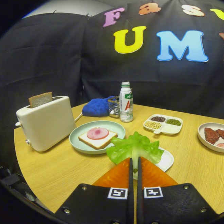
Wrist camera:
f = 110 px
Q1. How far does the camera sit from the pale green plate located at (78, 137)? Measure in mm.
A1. 393 millimetres

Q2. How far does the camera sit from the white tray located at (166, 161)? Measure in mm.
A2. 243 millimetres

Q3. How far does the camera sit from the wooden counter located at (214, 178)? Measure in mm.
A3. 129 millimetres

